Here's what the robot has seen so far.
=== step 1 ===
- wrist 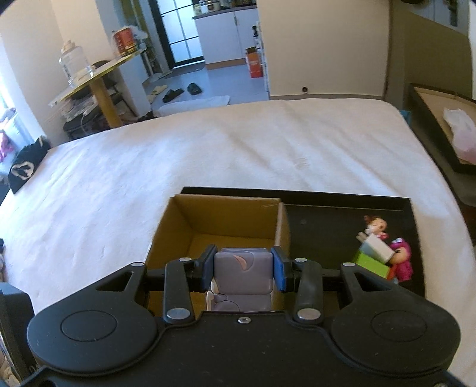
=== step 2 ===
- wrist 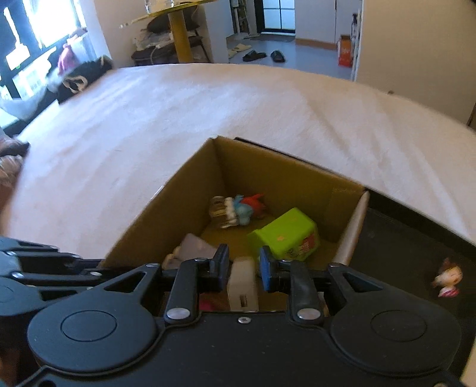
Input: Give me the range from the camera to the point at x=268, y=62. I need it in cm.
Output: Maybe 164.4 cm.
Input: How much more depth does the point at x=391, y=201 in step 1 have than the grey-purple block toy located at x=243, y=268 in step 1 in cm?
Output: Depth difference is 18.0 cm.
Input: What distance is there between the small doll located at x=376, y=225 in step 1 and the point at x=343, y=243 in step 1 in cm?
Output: Roughly 5.4 cm in a straight line.
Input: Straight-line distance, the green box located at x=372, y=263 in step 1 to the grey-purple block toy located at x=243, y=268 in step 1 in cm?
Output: I get 19.3 cm.
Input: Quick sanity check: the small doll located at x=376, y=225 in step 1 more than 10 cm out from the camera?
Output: yes
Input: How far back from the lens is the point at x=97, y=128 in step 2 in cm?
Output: That's 46.5 cm.
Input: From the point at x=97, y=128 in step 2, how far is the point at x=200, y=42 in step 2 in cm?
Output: Estimated: 123.8 cm.
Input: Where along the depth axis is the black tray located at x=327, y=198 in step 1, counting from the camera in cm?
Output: About 32.0 cm from the camera.
